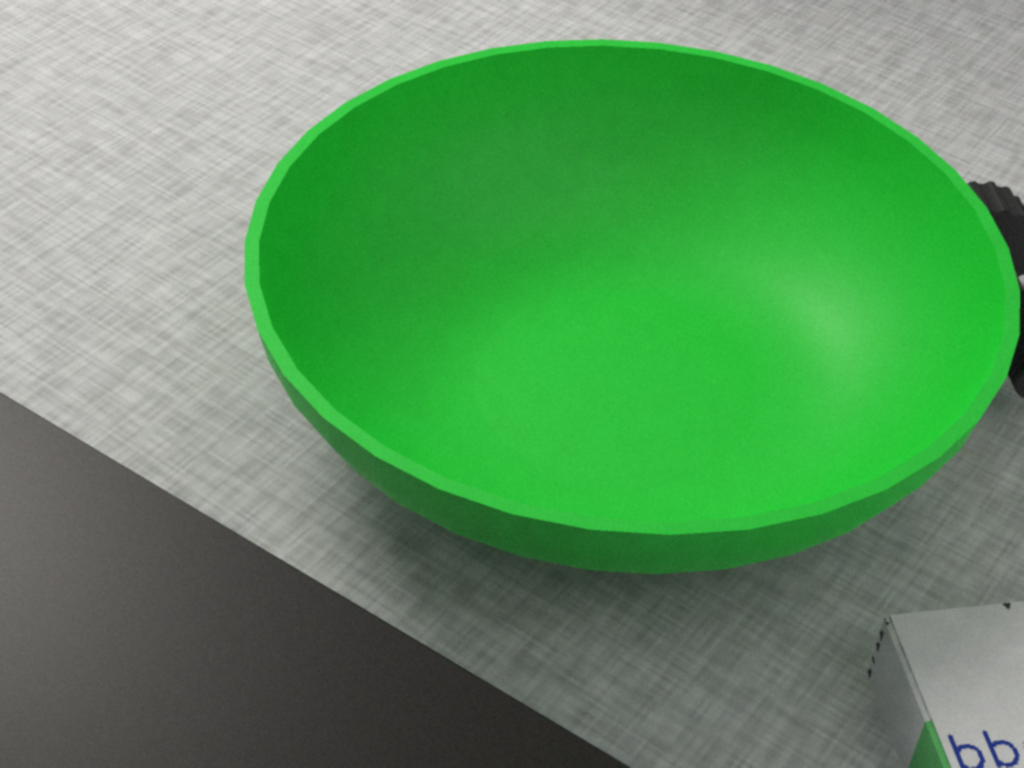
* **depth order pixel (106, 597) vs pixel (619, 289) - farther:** Pixel (619, 289)
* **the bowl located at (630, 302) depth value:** 39.6 centimetres
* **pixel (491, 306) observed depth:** 39.2 centimetres
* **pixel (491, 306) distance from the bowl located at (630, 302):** 3.4 centimetres
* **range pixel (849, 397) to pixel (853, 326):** 2.2 centimetres
